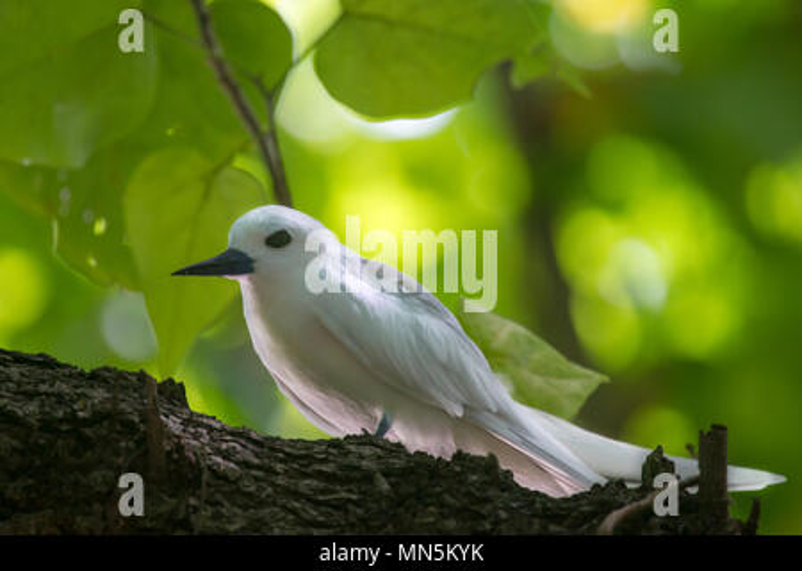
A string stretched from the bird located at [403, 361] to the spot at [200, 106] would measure 16.1 centimeters.
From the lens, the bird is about 64.0 centimeters away.
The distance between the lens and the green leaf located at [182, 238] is 66.9 centimeters.
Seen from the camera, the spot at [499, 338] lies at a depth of 68.5 centimeters.
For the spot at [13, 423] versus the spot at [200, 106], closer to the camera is the spot at [13, 423].
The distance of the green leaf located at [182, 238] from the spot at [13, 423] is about 13.3 centimeters.
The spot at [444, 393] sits 64.2 centimeters from the camera.
